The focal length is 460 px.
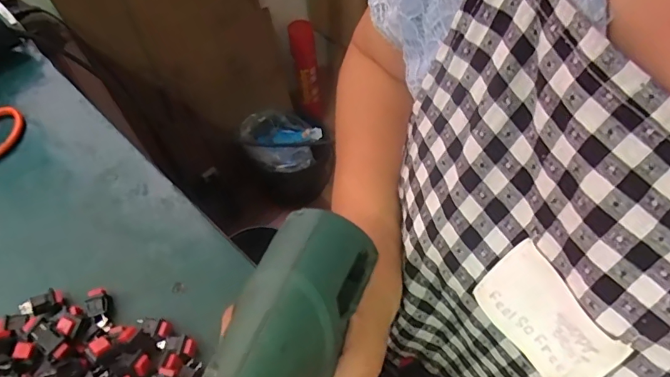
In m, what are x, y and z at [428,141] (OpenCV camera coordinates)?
(0.048, -0.024, 0.241)

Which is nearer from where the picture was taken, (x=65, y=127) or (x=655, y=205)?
(x=655, y=205)

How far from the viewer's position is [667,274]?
6.59 inches

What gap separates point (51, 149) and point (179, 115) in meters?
0.610

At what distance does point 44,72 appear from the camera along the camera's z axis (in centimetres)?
46.1

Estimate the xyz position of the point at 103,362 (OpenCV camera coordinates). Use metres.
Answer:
(-0.144, 0.108, 0.287)

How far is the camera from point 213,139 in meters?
1.075

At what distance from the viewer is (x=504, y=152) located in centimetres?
20.9

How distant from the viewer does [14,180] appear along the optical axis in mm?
382

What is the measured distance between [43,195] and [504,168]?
13.89 inches

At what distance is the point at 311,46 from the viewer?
1076mm

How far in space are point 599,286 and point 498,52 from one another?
0.346 feet

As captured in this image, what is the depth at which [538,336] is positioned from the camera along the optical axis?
0.201 m

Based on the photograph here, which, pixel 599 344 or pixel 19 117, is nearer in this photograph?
pixel 599 344

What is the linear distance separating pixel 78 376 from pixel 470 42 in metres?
0.297

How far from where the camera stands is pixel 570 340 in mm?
189

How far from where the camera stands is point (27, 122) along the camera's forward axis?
1.367 ft

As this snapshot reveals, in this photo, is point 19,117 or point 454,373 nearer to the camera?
point 454,373

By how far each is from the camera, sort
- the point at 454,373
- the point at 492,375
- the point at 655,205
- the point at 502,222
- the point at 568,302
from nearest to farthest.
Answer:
1. the point at 655,205
2. the point at 568,302
3. the point at 502,222
4. the point at 492,375
5. the point at 454,373

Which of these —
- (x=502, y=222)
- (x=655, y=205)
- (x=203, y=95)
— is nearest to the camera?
(x=655, y=205)

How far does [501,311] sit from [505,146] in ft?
0.242

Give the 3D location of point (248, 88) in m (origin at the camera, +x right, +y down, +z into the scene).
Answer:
(-0.202, -0.232, 1.075)

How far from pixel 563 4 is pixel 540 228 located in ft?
0.296
